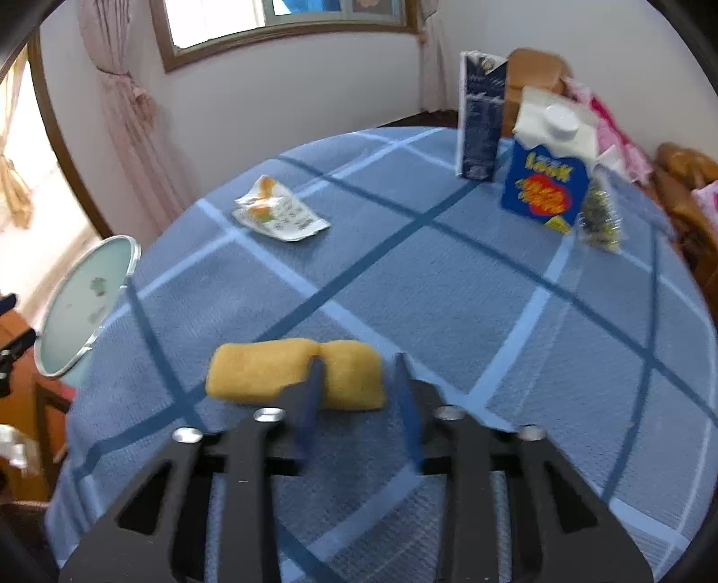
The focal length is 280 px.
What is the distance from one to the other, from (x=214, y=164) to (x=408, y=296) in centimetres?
133.2

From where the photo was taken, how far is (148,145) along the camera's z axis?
0.71 meters

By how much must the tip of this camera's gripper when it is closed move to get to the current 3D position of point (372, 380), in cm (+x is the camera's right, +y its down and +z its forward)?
(0.7, 0.3, -0.6)

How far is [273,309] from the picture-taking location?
0.17 m

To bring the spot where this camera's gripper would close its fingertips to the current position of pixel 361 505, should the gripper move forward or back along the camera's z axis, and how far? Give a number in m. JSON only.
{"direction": "back", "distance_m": 0.033}

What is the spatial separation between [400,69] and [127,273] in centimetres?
222.1

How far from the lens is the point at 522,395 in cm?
11.8

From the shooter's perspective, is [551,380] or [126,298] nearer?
[551,380]

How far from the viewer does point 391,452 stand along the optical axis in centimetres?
11.1

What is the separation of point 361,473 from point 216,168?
1.41 meters

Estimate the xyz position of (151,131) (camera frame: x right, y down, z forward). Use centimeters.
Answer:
(-77.2, -61.7, 69.7)

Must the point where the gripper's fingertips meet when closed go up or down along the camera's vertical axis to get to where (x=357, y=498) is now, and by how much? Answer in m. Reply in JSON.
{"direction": "down", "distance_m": 0.053}

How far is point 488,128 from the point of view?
0.20 metres

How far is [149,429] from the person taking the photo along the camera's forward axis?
0.11 metres

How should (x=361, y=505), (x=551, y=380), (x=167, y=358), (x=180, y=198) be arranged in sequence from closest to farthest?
(x=361, y=505) → (x=551, y=380) → (x=167, y=358) → (x=180, y=198)

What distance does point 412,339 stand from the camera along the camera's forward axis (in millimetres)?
147

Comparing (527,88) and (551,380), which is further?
(527,88)

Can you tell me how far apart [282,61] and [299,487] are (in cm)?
160.3

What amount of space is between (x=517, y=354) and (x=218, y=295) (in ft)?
0.63

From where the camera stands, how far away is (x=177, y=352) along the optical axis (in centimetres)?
14.9

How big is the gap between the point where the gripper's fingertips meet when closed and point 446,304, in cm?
6.8

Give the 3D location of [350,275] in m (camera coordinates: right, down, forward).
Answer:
(-0.003, -0.013, 0.181)

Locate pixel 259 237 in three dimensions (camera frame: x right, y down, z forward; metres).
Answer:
(-0.078, -0.047, 0.213)

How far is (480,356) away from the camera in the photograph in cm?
13.6

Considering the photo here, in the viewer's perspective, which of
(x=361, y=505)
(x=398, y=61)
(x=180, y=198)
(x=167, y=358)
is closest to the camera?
(x=361, y=505)

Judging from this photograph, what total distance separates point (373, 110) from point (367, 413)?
2.06m

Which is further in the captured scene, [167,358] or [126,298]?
[126,298]
